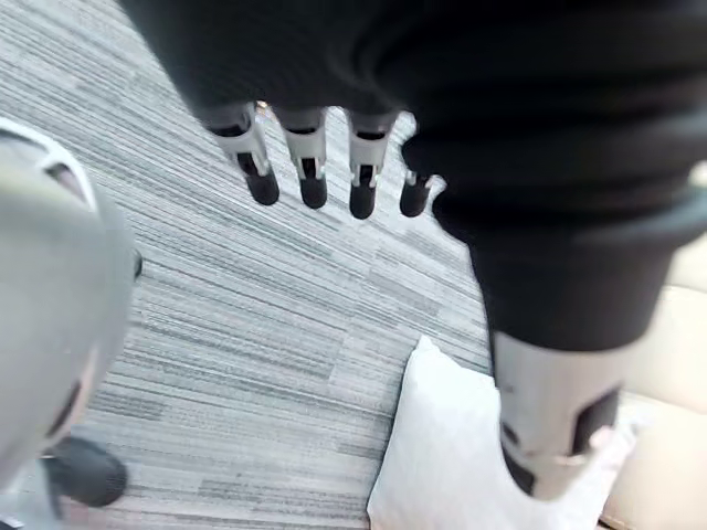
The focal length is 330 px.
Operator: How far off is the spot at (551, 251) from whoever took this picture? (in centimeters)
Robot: About 5.2 cm.
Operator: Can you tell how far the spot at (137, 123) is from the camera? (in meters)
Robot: 0.432 m, roughly.
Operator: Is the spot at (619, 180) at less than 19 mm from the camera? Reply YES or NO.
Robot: NO
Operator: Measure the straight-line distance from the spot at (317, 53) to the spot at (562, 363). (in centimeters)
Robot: 7.5 cm or so.
